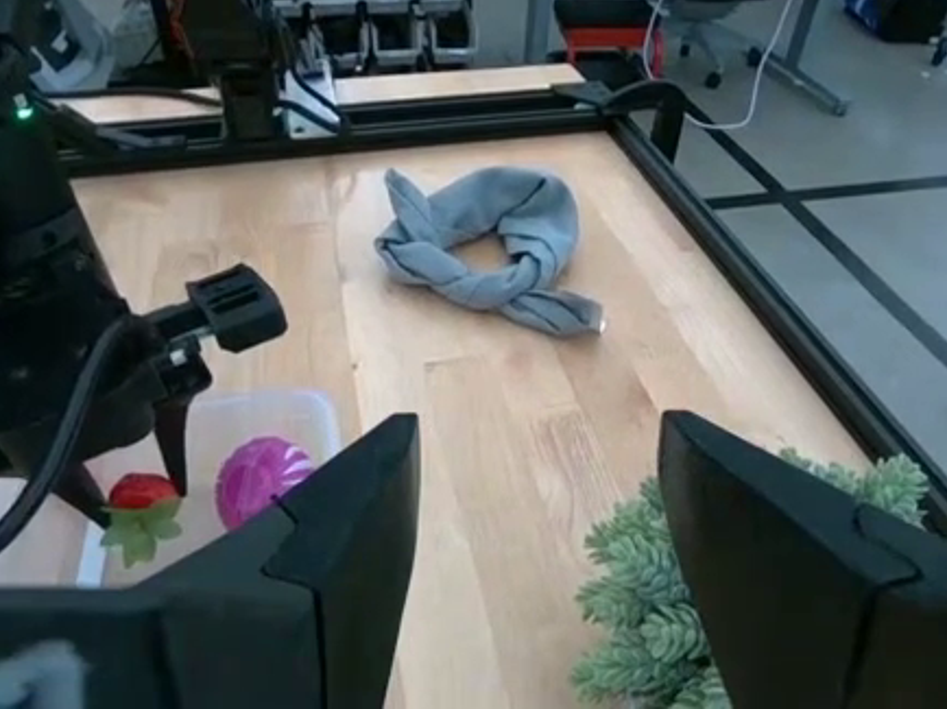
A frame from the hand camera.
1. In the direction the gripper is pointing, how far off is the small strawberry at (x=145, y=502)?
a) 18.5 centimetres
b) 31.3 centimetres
a
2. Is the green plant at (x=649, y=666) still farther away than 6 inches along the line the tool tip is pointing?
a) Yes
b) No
b
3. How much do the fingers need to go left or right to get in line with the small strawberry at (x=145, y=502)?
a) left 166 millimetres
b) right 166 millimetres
a
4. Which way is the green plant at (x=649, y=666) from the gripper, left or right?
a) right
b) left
a
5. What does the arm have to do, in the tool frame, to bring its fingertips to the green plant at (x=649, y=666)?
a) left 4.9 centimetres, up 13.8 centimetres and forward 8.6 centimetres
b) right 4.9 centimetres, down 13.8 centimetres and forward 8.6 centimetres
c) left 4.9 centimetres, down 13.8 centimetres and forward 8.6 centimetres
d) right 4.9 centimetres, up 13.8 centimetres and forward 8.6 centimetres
b
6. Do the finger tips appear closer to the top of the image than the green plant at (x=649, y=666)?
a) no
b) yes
b
